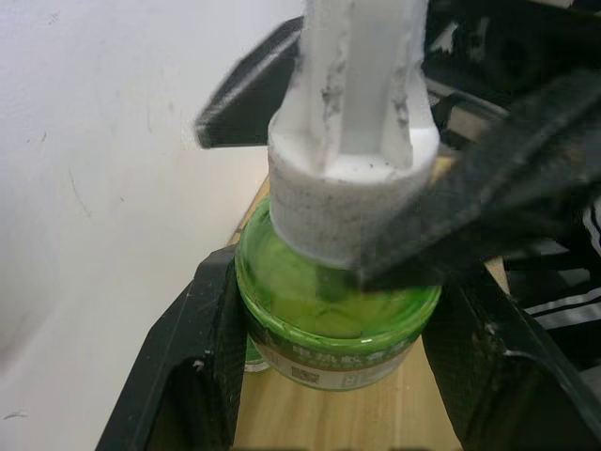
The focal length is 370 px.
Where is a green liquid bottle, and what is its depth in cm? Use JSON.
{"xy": [331, 335], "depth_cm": 6.3}
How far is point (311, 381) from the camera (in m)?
0.07
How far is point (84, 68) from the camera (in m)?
0.21
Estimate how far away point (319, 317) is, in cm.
6.3
